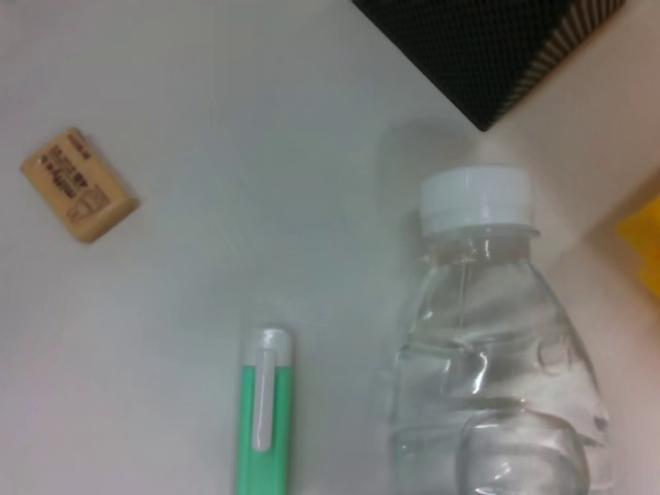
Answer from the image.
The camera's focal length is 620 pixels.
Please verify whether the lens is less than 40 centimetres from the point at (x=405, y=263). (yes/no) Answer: Yes.
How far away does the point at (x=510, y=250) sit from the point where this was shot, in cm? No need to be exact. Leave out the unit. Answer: 20
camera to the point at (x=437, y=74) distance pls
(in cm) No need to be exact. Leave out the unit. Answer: 21
